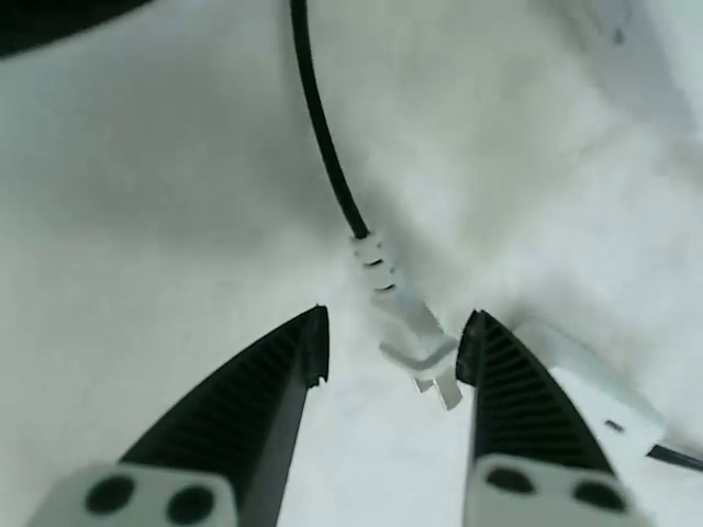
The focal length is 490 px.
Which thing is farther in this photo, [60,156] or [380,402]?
[380,402]

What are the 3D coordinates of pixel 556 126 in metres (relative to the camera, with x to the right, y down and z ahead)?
(0.048, -0.034, 0.124)

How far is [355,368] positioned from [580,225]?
7.7 centimetres

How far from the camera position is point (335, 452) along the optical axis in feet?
0.550

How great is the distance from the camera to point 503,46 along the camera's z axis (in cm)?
11.6

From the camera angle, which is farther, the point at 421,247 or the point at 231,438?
the point at 421,247

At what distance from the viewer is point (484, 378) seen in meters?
0.104

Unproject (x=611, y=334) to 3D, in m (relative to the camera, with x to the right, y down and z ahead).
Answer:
(0.075, 0.021, 0.149)

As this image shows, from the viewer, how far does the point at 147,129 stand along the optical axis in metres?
0.123

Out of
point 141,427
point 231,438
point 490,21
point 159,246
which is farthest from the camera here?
point 141,427

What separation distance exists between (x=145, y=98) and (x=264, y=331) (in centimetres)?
7.0

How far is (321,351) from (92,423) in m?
0.087

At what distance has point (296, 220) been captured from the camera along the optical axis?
0.133 metres

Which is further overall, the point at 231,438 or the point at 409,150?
the point at 409,150

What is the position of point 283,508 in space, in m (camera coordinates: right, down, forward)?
(-0.028, 0.088, 0.178)

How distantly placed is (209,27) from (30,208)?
68 millimetres

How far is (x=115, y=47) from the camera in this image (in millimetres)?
115

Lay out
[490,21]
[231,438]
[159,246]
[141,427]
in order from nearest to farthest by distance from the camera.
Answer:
1. [231,438]
2. [490,21]
3. [159,246]
4. [141,427]

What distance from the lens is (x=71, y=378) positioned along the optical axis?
154 mm

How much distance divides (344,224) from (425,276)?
0.028 m

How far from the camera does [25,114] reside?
0.398 ft

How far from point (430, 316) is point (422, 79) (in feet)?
0.212

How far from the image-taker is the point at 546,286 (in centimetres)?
14.2
